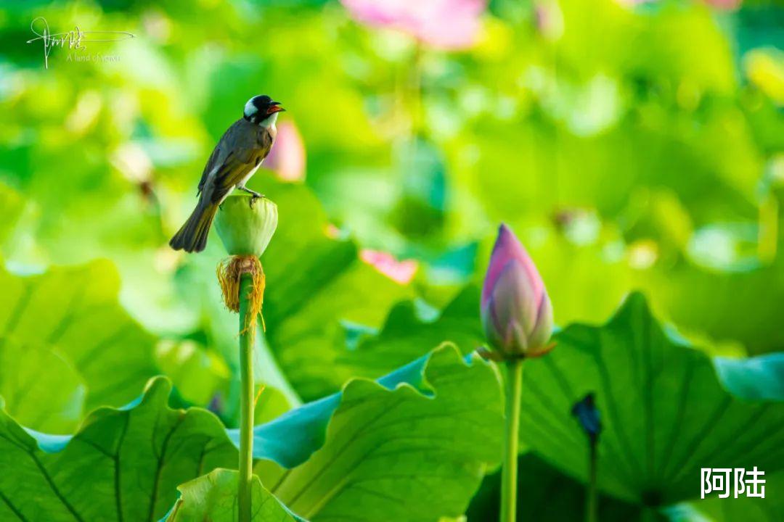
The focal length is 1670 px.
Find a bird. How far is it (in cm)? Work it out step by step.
Location: (229, 168)
Edge pixels: (183, 249), (272, 99)
Span in pixels = √((272 - 183)² + (249 - 99)²) = 174 px
Real span ≈ 16.8 cm
Depth = focal length · real span / span in pixels = 1670 · 16.8 / 174 = 161.2 cm
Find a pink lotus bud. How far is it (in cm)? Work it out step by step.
Location: (515, 301)
Edge pixels: (503, 225), (525, 356)
Span in pixels = √((525 - 503)² + (356 - 225)²) = 133 px
Real span ≈ 14.4 cm
Depth = focal length · real span / span in pixels = 1670 · 14.4 / 133 = 180.8 cm
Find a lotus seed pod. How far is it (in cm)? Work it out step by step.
Location: (246, 224)
Edge pixels: (229, 254), (261, 197)
Span in pixels = √((261 - 229)² + (254 - 197)²) = 65 px
Real span ≈ 6.2 cm
Depth = focal length · real span / span in pixels = 1670 · 6.2 / 65 = 159.3 cm
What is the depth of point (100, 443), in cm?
183.7
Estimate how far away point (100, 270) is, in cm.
239.3
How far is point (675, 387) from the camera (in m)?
2.241
